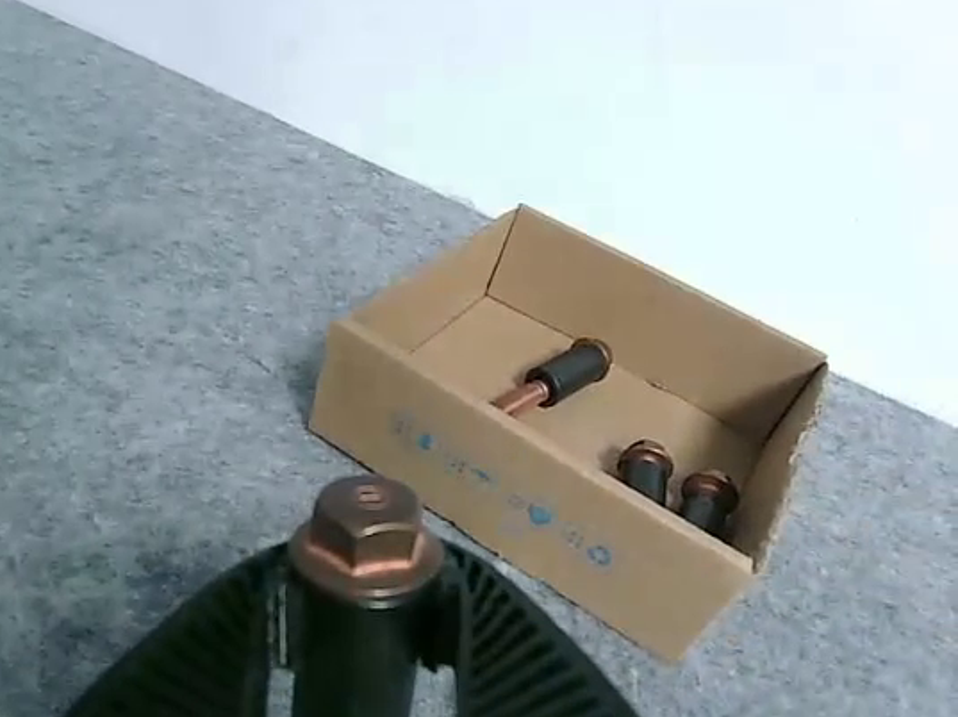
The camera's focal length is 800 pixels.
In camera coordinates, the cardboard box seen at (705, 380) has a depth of 364 millimeters.
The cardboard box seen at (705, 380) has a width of 153 millimeters.
